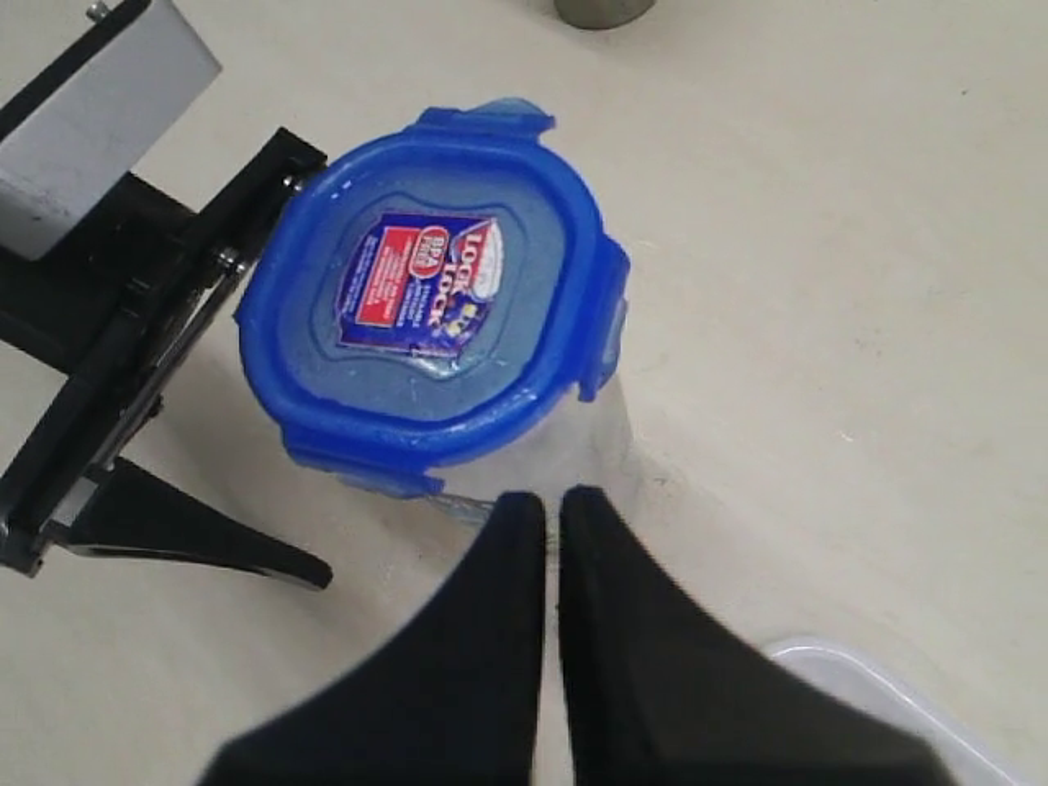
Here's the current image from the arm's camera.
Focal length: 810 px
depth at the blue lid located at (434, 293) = 16 cm
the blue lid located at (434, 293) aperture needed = 8 cm
